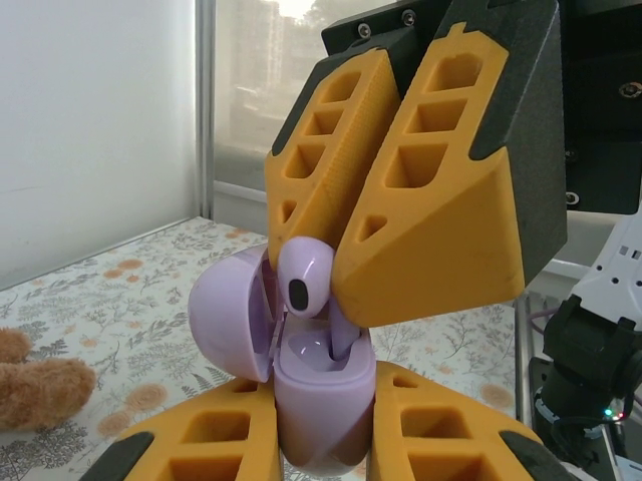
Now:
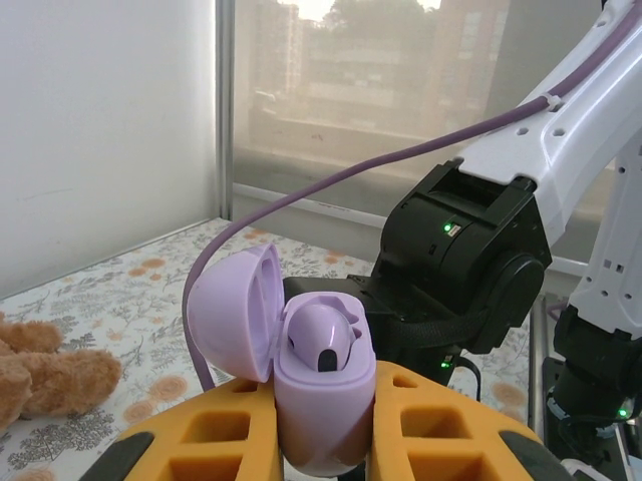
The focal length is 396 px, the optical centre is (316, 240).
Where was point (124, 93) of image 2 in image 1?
[99, 86]
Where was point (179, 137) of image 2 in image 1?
[157, 133]
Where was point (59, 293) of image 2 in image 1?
[28, 296]
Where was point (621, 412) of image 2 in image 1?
[607, 412]
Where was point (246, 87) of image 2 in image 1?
[227, 82]
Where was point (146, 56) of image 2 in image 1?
[122, 47]
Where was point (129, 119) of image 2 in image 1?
[104, 113]
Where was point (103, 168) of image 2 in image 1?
[76, 165]
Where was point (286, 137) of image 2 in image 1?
[268, 134]
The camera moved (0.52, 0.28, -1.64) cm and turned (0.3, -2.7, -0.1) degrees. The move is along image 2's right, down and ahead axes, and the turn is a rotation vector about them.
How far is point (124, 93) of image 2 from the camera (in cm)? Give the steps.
Match in image 1: (99, 86)
Lens distortion: small
Corrected for the turn = (99, 86) rotated by (-0.3, 2.7, 0.1) degrees = (123, 92)
Shift in x = 123 - 124 = -1 px, too small to triangulate
Depth ≈ 72.6 cm
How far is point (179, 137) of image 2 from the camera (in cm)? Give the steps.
Match in image 1: (157, 133)
Lens distortion: small
Corrected for the turn = (157, 133) rotated by (-0.3, 2.7, 0.1) degrees = (179, 137)
Shift in x = 179 - 179 = 0 px, too small to triangulate
Depth ≈ 87.1 cm
